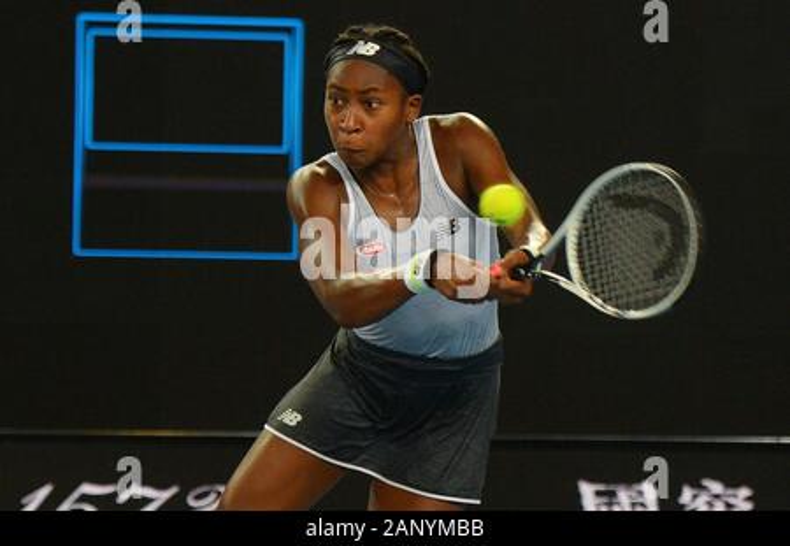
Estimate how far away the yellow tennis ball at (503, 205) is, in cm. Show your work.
Edge pixels: (478, 205), (527, 205)
Real size ≈ 11.0 cm
Size in the image = 527 − 478 = 49 px
Focal length ≈ 3050 px
Distance = focal length × real size ÷ size in the image = 3050 × 11.0 ÷ 49 = 684.7 cm
